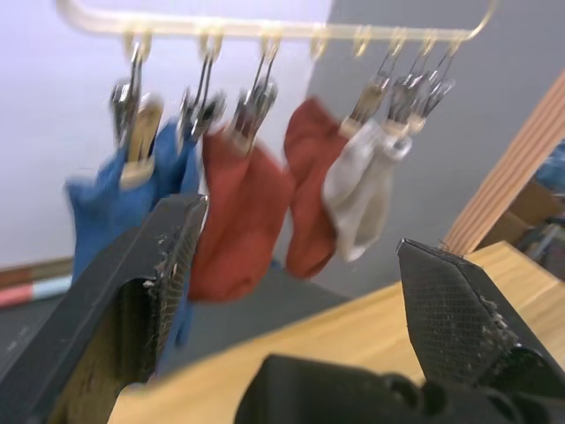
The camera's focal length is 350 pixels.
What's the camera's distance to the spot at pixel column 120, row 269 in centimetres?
Maybe 6.3 cm.
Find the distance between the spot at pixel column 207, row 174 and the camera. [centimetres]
22.7 cm, roughly.
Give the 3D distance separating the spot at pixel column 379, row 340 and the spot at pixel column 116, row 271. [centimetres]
I'd say 35.8 cm.
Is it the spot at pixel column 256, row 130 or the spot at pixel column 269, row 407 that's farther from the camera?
It's the spot at pixel column 256, row 130.
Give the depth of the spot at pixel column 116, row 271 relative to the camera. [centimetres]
The camera is 6.3 cm from the spot at pixel column 116, row 271.
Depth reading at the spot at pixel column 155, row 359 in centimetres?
The spot at pixel column 155, row 359 sits about 7.0 cm away.
